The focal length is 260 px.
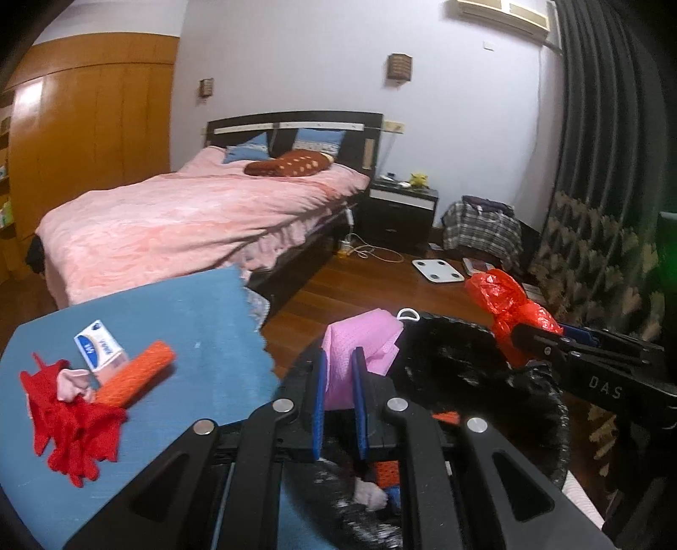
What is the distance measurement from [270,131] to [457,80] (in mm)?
1702

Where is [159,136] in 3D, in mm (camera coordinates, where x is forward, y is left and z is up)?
(2306, 2307, 1960)

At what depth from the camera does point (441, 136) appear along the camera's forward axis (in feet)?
5.459

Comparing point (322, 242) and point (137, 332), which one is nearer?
point (137, 332)

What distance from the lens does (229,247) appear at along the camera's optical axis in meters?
0.763

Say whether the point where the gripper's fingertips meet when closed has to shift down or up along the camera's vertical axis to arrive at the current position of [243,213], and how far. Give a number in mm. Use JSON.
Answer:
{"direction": "up", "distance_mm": 299}

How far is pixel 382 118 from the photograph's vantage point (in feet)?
5.674

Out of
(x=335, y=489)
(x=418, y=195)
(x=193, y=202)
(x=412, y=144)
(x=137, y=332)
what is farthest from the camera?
(x=412, y=144)

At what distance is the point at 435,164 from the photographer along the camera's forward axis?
5.854 feet

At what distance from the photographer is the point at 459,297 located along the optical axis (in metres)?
1.402

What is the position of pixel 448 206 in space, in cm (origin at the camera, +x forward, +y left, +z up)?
(189.7, -88.8, 66.1)

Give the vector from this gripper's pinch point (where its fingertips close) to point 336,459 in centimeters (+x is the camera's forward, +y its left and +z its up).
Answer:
(6.8, 0.2, -12.0)

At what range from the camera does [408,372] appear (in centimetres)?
37.5

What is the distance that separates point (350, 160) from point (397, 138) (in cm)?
43.5

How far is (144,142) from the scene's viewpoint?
84.09 inches

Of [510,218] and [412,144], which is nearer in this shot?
[510,218]

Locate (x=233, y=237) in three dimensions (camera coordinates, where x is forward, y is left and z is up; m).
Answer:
(0.784, 0.340, 0.163)

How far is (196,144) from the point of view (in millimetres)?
2407

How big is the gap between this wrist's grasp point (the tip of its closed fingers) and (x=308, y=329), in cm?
98.6

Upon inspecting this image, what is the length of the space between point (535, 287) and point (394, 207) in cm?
125.5

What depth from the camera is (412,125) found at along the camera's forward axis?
1703mm

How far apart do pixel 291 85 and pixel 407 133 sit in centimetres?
116.5

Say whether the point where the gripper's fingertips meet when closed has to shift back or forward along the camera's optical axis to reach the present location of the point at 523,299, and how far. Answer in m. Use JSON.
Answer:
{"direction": "forward", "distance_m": 0.038}

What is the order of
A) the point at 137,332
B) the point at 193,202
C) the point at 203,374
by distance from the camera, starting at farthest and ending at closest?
the point at 193,202
the point at 137,332
the point at 203,374

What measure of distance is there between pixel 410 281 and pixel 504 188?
1.176 m

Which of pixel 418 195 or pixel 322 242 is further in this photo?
pixel 418 195

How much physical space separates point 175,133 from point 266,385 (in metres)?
3.636
